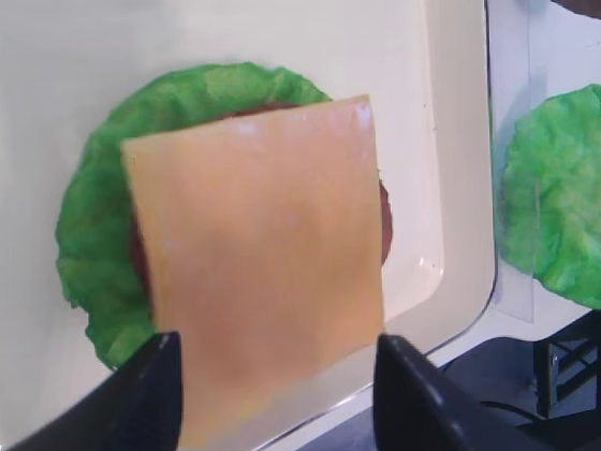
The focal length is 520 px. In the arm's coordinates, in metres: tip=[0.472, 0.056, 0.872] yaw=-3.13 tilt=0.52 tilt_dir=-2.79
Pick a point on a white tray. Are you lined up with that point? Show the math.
White tray: at (30, 74)
Spot straight below the gripper: (217, 306)
Error right in the image ≈ -0.039 m
Error up in the image ≈ 0.067 m
Image right, in the arm's axes = (cos(yaw), sin(yaw)) = (cos(-3.13), sin(-3.13)) = (-1.000, -0.012)
Image up, in the arm's axes = (-sin(yaw), cos(yaw)) = (0.012, -1.000)
Move = error right · image right + error up · image up = -0.039 · (-1.000, -0.012) + 0.067 · (0.012, -1.000) = (0.040, -0.067) m
Target = tip + move = (0.472, 0.056) + (0.040, -0.067) = (0.512, -0.011) m
Length of the move = √(0.040² + (-0.067)²) = 0.078 m
Lined up (within 0.02 m)? 0.078 ≥ 0.02, so no
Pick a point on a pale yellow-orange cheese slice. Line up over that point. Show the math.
Pale yellow-orange cheese slice: at (259, 204)
Spot straight below the gripper: (217, 306)
Error right in the image ≈ 0.013 m
Error up in the image ≈ 0.030 m
Image right, in the arm's axes = (cos(yaw), sin(yaw)) = (cos(-3.13), sin(-3.13)) = (-1.000, -0.012)
Image up, in the arm's axes = (-sin(yaw), cos(yaw)) = (0.012, -1.000)
Move = error right · image right + error up · image up = 0.013 · (-1.000, -0.012) + 0.030 · (0.012, -1.000) = (-0.013, -0.030) m
Target = tip + move = (0.472, 0.056) + (-0.013, -0.030) = (0.459, 0.026) m
Length of the move = √((-0.013)² + (-0.030)²) = 0.033 m
Lined up to begin with (within 0.02 m)? 0.033 ≥ 0.02, so no
